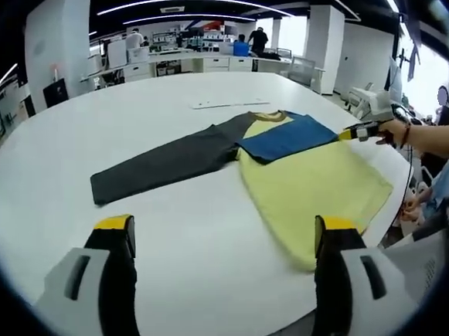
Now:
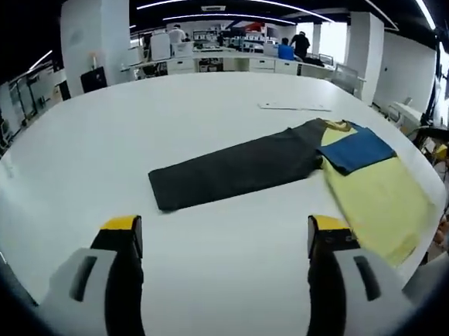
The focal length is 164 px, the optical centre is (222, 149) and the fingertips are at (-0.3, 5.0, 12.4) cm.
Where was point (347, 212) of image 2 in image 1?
[259, 201]
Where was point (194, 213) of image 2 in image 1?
[120, 205]
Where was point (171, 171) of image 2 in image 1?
[108, 173]
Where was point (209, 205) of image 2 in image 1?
[133, 198]
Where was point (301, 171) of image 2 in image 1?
[213, 164]
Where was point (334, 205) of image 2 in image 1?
[246, 194]
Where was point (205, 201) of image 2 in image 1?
[129, 195]
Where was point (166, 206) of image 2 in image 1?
[101, 201]
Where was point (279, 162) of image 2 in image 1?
[194, 158]
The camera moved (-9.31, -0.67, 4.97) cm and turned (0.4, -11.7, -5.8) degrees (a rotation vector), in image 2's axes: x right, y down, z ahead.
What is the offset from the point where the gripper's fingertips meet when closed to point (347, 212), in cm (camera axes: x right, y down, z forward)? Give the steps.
Same point in image 1: (259, 201)
Lens distortion: too large to triangulate
Estimated depth ≈ 18.5 cm
Right of the camera ≈ 19.4 cm
Down from the camera ≈ 9.8 cm
Offset = (right, down, depth) - fingertips = (19.4, 9.8, 18.5) - (-0.3, 5.0, 12.4) = (19.7, 4.8, 6.1) cm
Would the fingertips close on that exact spot? no
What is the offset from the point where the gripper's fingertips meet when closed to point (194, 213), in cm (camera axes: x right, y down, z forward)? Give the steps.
Same point in image 1: (120, 205)
Lens distortion: too large to triangulate
Estimated depth ≈ 20.5 cm
Right of the camera ≈ -3.8 cm
Down from the camera ≈ 8.5 cm
Offset = (right, down, depth) - fingertips = (-3.8, 8.5, 20.5) - (-0.3, 5.0, 12.4) = (-3.5, 3.5, 8.1) cm
Would the fingertips close on that exact spot? no
